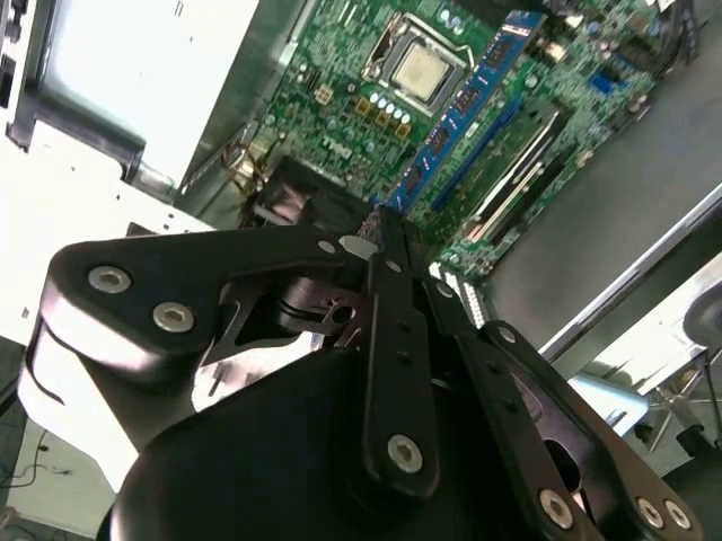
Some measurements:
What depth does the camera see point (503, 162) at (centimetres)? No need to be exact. 31 centimetres.
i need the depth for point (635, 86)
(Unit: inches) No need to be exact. 13 inches.
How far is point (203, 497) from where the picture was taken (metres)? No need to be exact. 0.06 metres.
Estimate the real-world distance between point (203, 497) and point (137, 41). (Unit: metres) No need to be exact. 0.22 metres.
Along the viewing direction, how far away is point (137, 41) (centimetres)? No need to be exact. 20 centimetres.
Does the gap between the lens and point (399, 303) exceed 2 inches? Yes.
